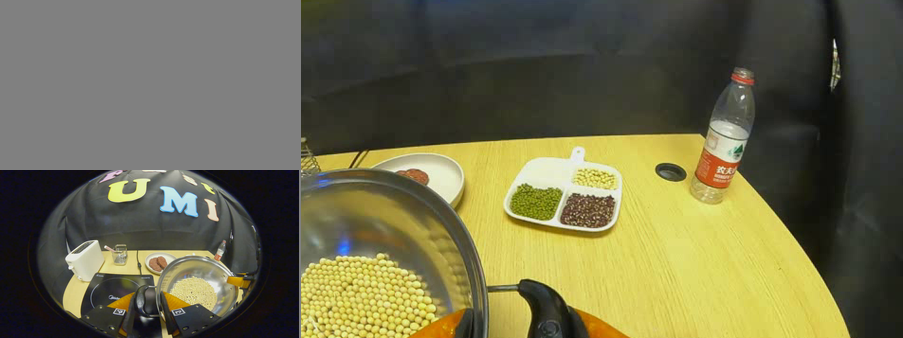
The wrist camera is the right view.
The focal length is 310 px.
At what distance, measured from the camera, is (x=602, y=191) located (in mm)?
446

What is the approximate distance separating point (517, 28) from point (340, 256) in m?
0.49

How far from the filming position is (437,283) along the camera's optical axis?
171 millimetres

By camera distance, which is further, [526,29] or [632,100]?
[632,100]

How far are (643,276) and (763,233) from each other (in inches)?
8.64

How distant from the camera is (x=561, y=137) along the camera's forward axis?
0.63 m

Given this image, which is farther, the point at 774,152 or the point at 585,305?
the point at 774,152

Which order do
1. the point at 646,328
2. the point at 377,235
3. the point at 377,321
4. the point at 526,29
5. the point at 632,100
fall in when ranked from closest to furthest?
the point at 377,321 < the point at 377,235 < the point at 646,328 < the point at 526,29 < the point at 632,100

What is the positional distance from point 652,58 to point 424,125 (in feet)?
1.61

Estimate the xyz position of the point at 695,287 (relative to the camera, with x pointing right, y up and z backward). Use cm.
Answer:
(11.8, -15.0, -32.2)

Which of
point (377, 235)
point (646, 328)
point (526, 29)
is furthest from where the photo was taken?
point (526, 29)

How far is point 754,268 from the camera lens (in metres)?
0.35

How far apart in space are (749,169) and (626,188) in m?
0.45

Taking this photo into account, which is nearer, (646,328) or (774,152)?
(646,328)

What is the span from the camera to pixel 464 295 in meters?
0.14

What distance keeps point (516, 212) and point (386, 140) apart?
15.54 inches

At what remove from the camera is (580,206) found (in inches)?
16.30

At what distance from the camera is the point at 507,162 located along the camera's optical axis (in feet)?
1.71

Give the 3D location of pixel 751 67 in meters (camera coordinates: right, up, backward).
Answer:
(0.369, 0.267, -0.622)

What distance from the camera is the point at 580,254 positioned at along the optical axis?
0.36 meters

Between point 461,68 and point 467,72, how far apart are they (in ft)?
0.05

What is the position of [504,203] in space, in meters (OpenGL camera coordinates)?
(-0.131, -0.053, -0.395)

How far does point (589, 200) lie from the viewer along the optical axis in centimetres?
42.9
